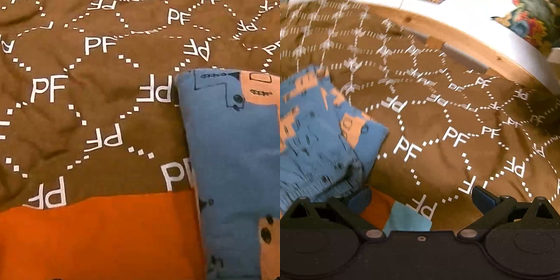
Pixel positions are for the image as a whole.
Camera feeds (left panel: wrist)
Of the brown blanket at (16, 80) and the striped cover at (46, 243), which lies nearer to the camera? The striped cover.
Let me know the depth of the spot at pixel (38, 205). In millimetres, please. About 214 mm.
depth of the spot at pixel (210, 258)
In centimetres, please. About 15.3 cm.
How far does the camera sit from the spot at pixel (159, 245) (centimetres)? About 18.2 cm.
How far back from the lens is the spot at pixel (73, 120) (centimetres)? About 26.6 cm.
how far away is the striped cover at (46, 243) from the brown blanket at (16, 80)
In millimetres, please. About 147 mm.
